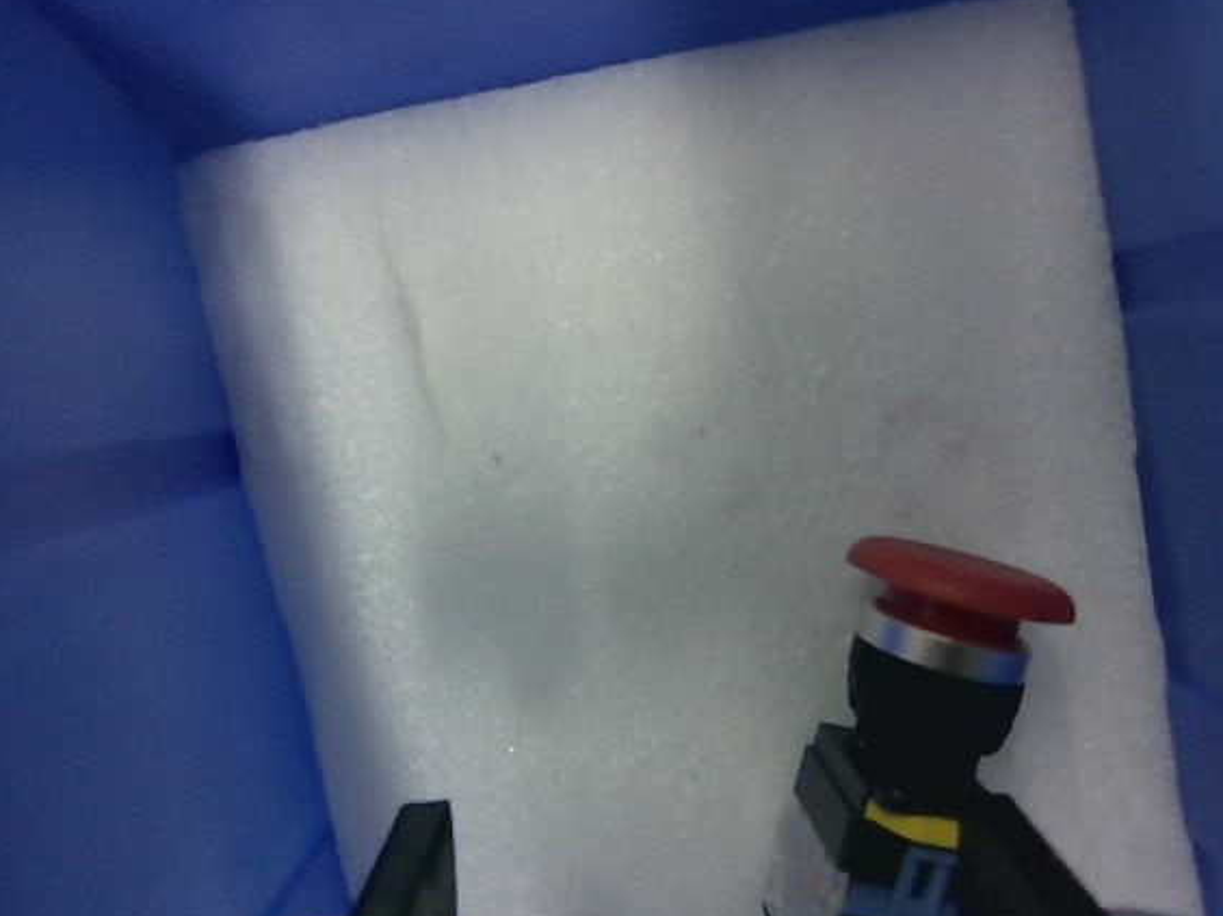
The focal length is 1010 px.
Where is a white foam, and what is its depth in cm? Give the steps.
Pixel: (589, 349)
Endpoints: (283, 602), (1133, 449)
Size in the image = √((1133 - 283)² + (602 - 449)²) = 864 px
Physical size ≈ 17.7 cm
Depth = focal length × physical size / size in the image = 1010 × 17.7 / 864 = 20.7 cm
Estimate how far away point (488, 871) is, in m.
0.216
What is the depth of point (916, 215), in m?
0.198
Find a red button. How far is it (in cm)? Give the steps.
Pixel: (947, 592)
Endpoints: (849, 562), (1052, 623)
Size in the image = √((1052 - 849)² + (623 - 562)²) = 212 px
Physical size ≈ 3.5 cm
Depth = focal length × physical size / size in the image = 1010 × 3.5 / 212 = 16.7 cm
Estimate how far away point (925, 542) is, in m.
0.207
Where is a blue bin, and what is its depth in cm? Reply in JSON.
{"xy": [128, 819], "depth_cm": 15.2}
